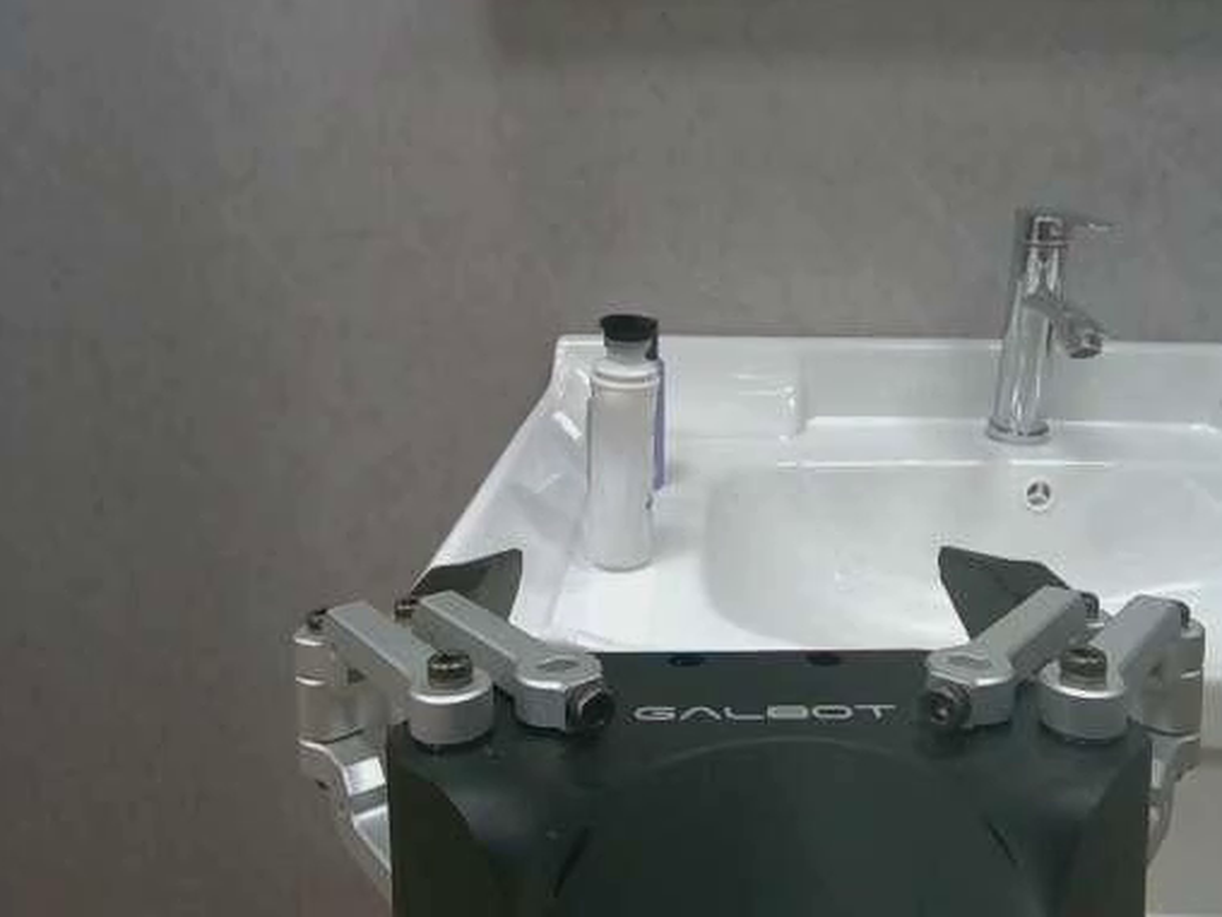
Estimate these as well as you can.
The estimated length of the white bottle is 0.13 metres.
Seen from the camera, the black cap lies at a depth of 0.52 metres.
From the image, the width of the white bottle is estimated at 0.04 metres.
The white bottle @ (x=624, y=376) lies at a distance from the black cap @ (x=624, y=328) of about 0.03 metres.
